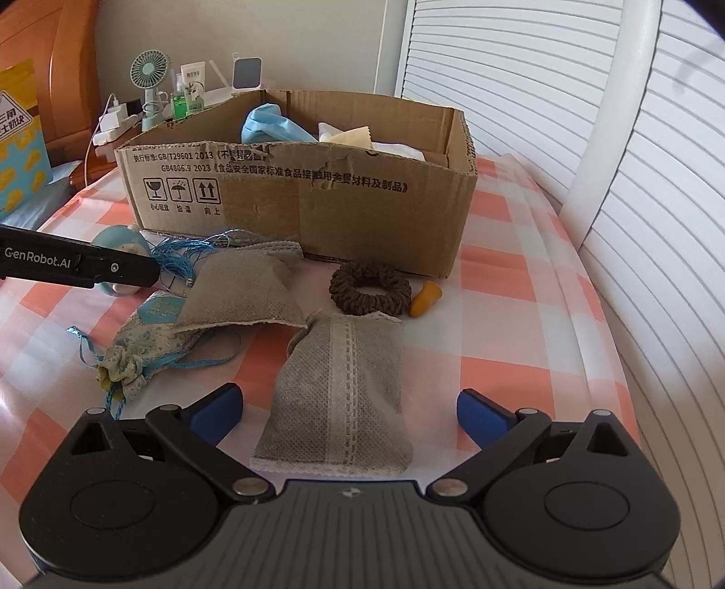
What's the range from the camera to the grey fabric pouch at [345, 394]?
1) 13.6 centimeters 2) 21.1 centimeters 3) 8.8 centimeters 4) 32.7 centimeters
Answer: 1
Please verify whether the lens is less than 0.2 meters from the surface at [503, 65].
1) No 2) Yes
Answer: 1
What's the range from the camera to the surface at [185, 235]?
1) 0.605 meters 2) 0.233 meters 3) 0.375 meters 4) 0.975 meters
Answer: 2
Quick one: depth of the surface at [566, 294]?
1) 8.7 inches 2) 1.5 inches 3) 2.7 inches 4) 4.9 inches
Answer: 1
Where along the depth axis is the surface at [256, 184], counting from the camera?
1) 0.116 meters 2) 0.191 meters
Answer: 2
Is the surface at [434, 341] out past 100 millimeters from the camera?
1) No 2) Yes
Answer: 2
